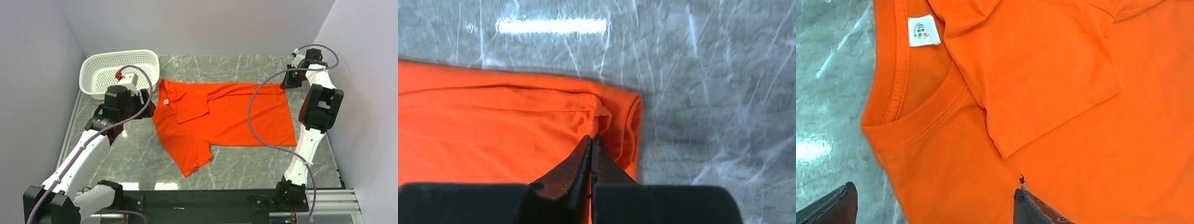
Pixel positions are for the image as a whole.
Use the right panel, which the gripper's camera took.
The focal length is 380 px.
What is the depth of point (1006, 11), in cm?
34.6
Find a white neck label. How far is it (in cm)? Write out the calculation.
Position in the image: (921, 31)
Endpoints: (921, 16), (925, 46)
Apparent size = sqrt((925 - 921)^2 + (46 - 16)^2) = 30 px
Real size ≈ 2.7 cm
Distance = focal length * real size / apparent size = 380 * 2.7 / 30 = 34.2 cm
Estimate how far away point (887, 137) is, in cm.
30.4
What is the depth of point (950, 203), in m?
0.32
